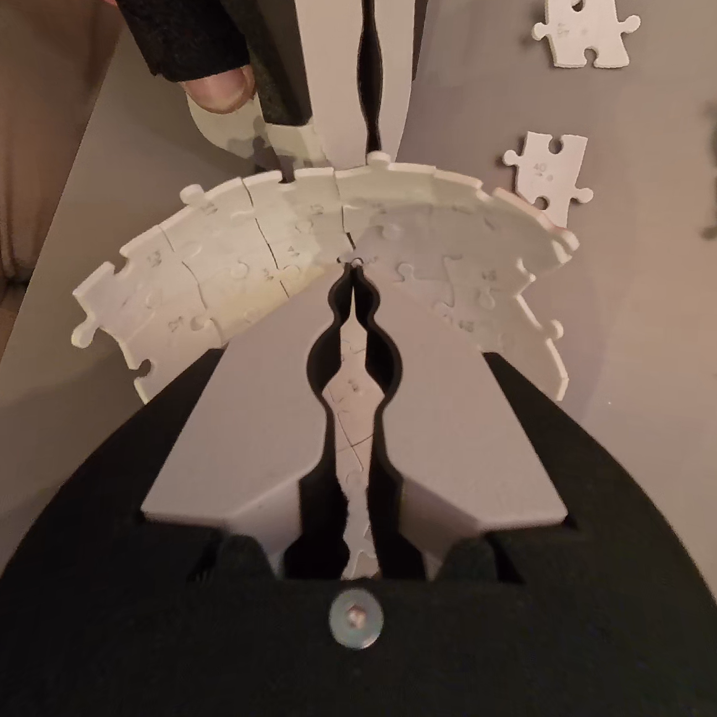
Measured from the camera, pixel x=142, y=41 is 102 mm away.
Along the camera's viewing axis, pixel x=679, y=81 is 162 mm out.
Seen from the camera, pixel x=640, y=410 lies at a depth of 174 mm.
The range from the camera to pixel x=372, y=125 is 131 mm.
